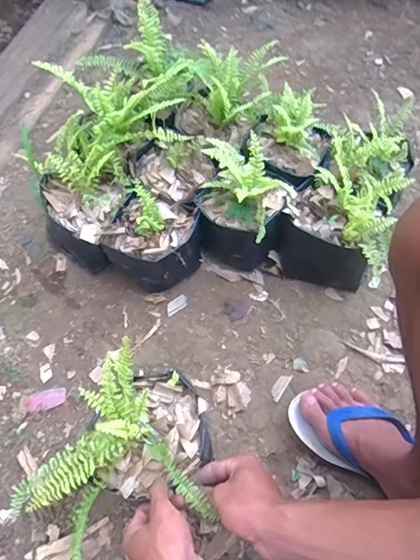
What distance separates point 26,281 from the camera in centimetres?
83.0

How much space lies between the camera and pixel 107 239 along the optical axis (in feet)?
2.39

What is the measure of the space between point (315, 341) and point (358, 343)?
0.07m

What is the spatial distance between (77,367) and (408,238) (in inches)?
22.88

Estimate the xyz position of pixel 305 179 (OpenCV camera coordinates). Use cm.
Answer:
(16.7, -17.7, 75.9)

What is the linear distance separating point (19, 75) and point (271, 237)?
766 mm

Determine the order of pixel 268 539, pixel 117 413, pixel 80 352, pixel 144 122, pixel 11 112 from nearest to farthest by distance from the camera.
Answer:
1. pixel 268 539
2. pixel 117 413
3. pixel 80 352
4. pixel 144 122
5. pixel 11 112

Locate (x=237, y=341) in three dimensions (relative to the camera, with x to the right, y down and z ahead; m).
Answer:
(0.046, 0.105, 0.733)

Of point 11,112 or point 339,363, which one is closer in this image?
point 339,363

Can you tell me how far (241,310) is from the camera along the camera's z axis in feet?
2.51

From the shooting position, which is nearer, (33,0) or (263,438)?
(263,438)

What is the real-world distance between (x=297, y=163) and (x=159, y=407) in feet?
1.62

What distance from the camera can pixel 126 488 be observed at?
522 millimetres

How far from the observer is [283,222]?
73.5 centimetres

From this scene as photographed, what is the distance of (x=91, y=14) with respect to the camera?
3.893 ft

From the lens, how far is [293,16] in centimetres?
123.1

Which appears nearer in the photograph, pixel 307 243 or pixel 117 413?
pixel 117 413

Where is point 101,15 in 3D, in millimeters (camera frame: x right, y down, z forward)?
(-299, -729, 1194)

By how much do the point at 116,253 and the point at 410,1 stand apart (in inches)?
45.34

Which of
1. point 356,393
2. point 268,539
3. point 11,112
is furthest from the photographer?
point 11,112

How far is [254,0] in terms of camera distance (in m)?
1.27

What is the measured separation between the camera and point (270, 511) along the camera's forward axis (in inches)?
16.61

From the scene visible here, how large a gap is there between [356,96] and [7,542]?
111.7 cm
